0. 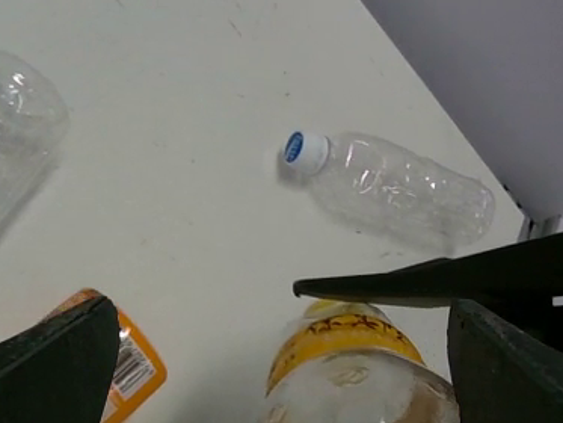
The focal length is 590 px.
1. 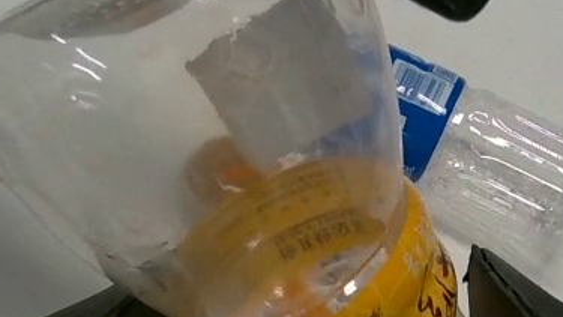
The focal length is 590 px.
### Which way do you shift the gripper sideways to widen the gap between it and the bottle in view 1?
left

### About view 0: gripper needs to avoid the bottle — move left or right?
left

